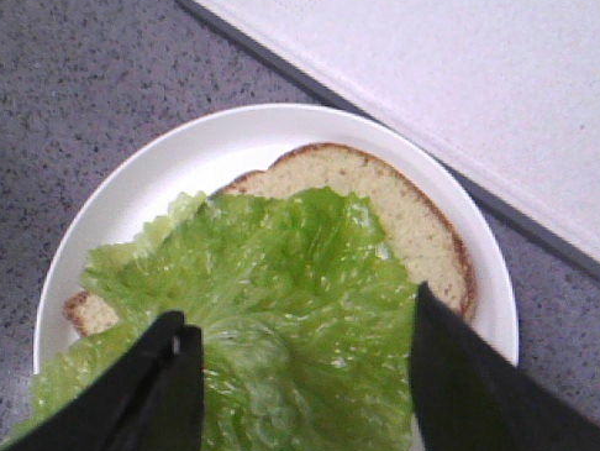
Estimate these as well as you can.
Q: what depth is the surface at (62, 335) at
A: 9.4 in
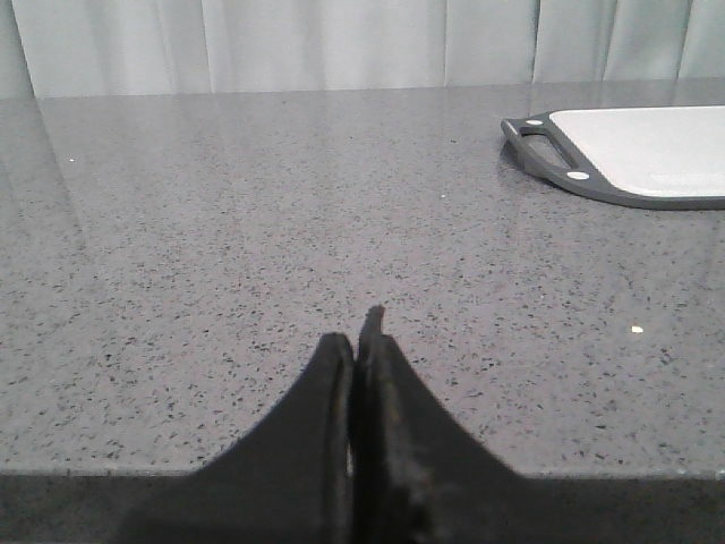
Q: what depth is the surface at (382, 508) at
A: 3.0 in
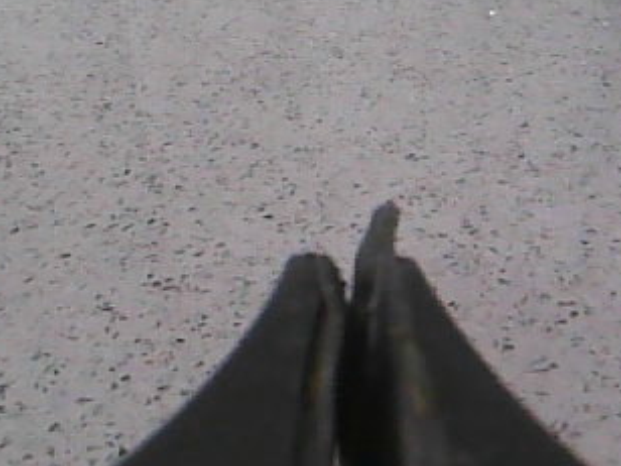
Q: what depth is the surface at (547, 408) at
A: 8.3 in
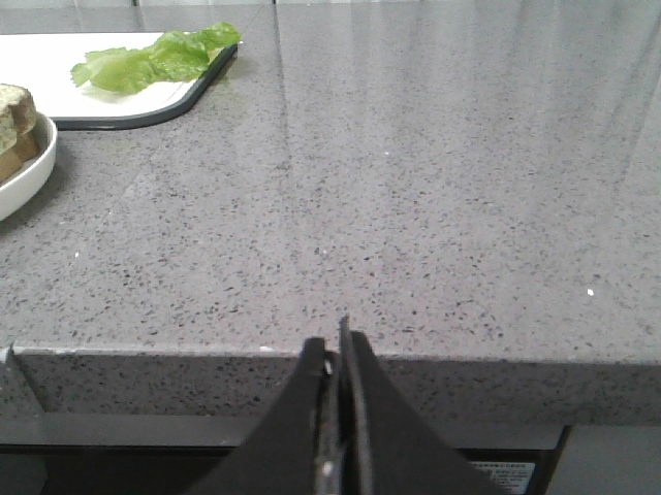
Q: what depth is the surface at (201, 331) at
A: 7.7 in
